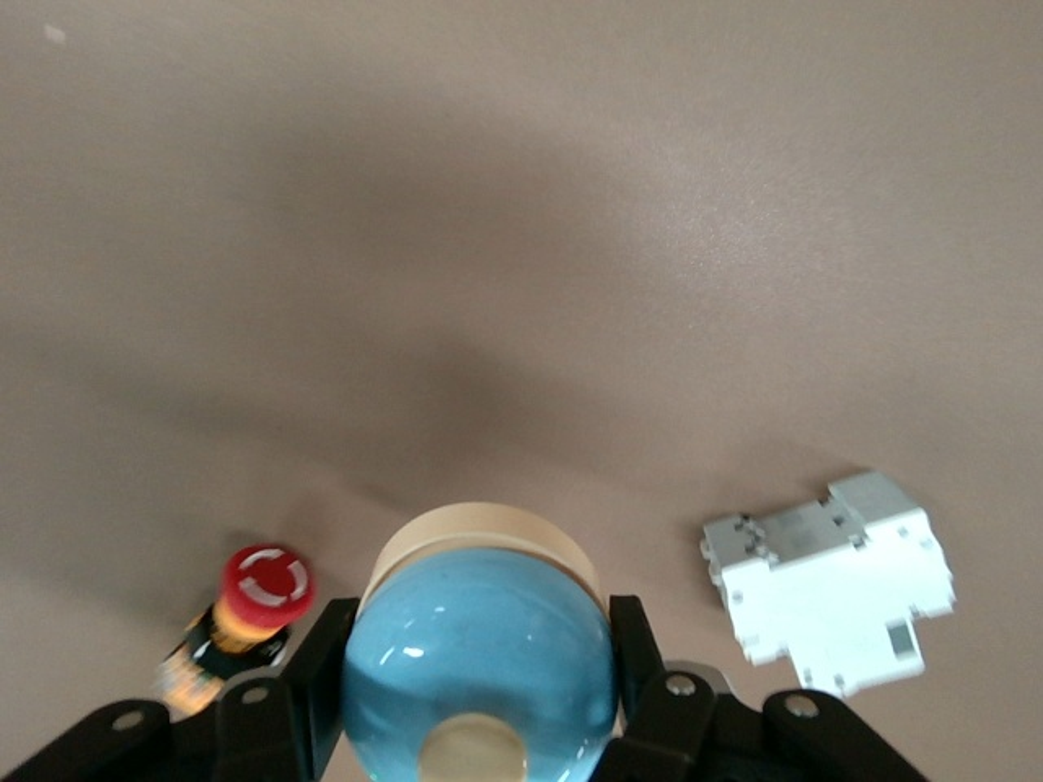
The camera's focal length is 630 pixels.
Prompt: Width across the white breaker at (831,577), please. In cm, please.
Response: 7.6 centimetres

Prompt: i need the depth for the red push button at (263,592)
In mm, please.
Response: 254 millimetres

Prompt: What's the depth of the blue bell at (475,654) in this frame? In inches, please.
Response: 4.6 inches

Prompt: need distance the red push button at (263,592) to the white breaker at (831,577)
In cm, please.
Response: 21.7 centimetres

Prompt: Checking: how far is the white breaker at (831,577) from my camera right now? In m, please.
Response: 0.221 metres

